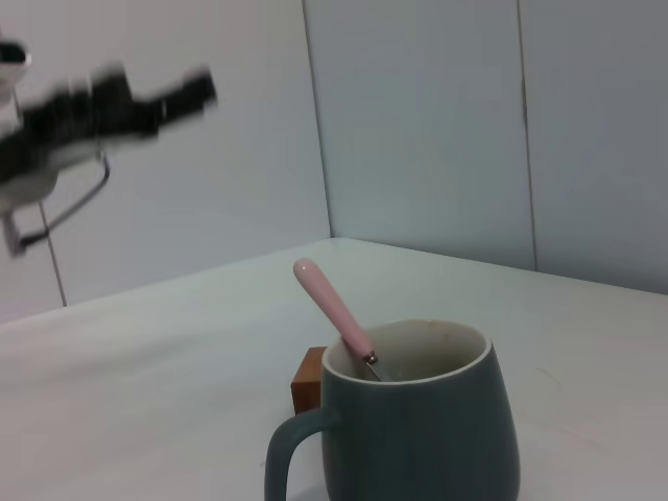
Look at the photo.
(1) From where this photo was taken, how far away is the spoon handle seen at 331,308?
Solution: 31.2 centimeters
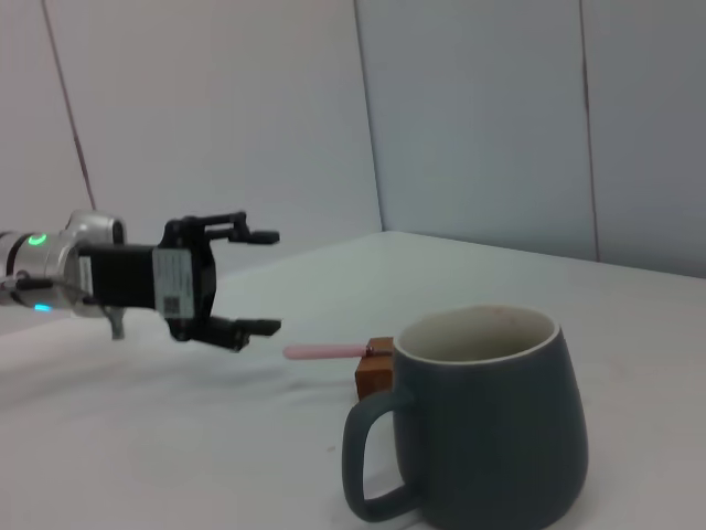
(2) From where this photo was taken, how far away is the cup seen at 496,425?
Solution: 28.5 centimeters
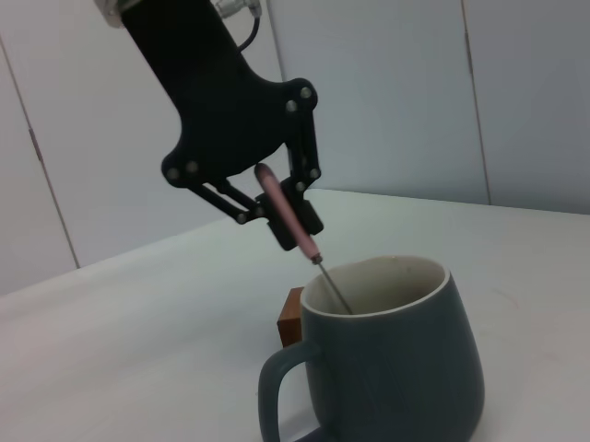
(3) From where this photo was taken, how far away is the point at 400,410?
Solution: 26.0 centimeters
